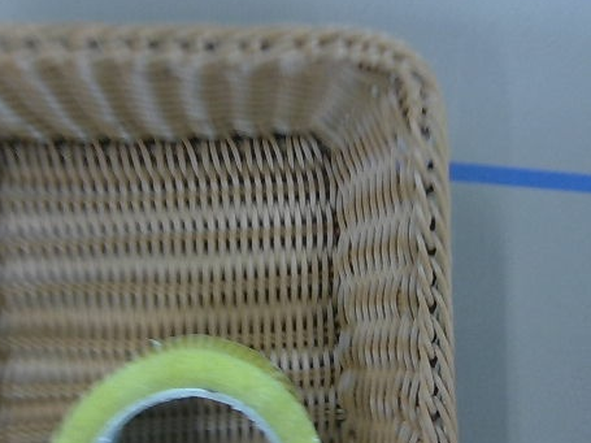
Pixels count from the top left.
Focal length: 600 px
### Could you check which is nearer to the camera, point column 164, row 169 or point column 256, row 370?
point column 256, row 370

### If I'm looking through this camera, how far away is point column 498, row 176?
about 12.5 in

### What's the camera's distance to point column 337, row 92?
about 10.5 in

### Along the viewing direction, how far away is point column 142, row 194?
about 11.4 in

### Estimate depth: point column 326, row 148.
about 11.7 in

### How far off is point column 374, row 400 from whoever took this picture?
about 10.7 in

